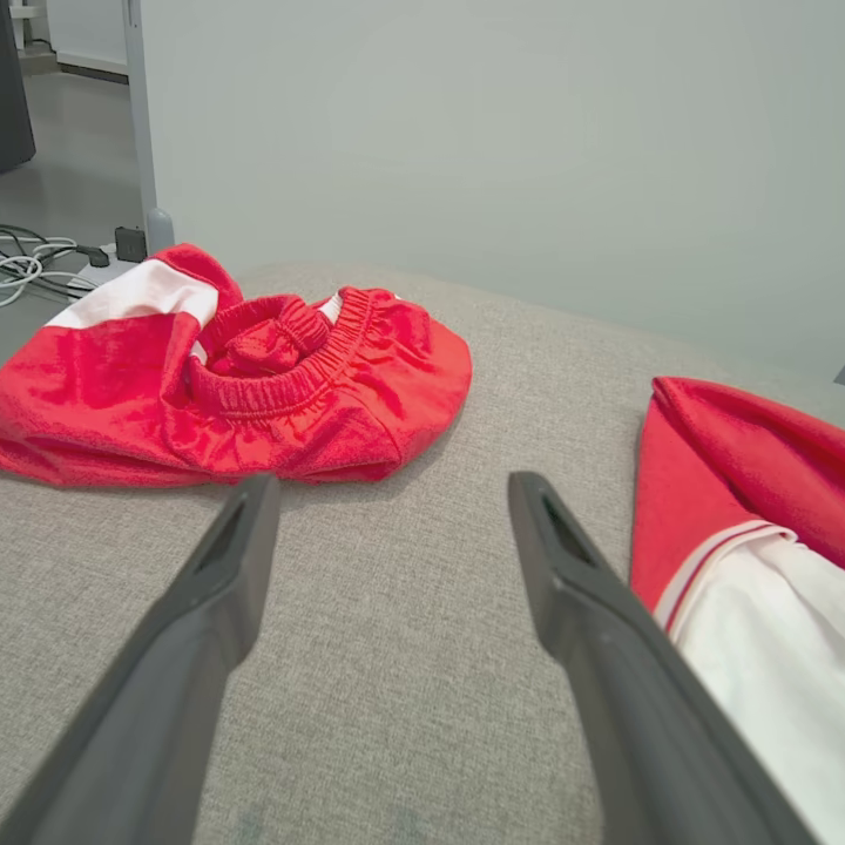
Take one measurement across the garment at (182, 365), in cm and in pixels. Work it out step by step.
Real size: about 22.2 cm
Edge pixels: (5, 363), (471, 370)
Size in the image = sqrt((471 - 5)^2 + (370 - 363)^2) = 466 px
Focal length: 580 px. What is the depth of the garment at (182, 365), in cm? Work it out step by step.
Depth = focal length * real size / size in the image = 580 * 22.2 / 466 = 27.6 cm
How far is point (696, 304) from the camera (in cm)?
68.9
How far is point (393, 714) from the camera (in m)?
0.19
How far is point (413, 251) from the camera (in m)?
0.76
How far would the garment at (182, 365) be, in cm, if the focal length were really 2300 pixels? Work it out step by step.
Depth = focal length * real size / size in the image = 2300 * 22.2 / 466 = 109.6 cm
